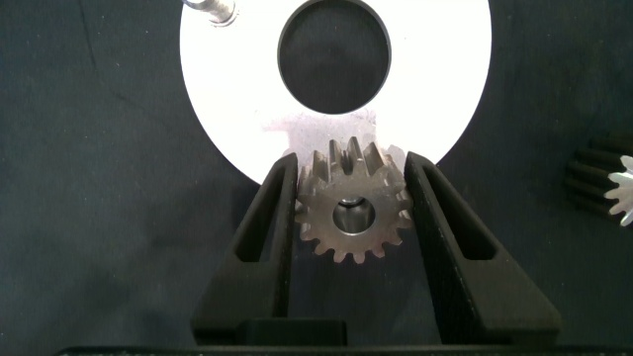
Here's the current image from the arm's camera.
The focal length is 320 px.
1. Checking: how far is the point at [78, 151] from my camera right now?
16.4 cm.
2. How much larger is the depth of the point at [125, 276] than that of the point at [284, 340]?
12.5 cm.
3. Who is nearer to the camera, the point at [287, 170] or the point at [128, 179]?
The point at [287, 170].
4. Could you estimate how far the point at [183, 195] is from the camera?
16.8 cm.
5. Tell me how far it is between the point at [542, 53] and the point at [183, 195].
18.6 cm.
6. At what distance from the camera does the point at [542, 53] appear?
14.5 cm.
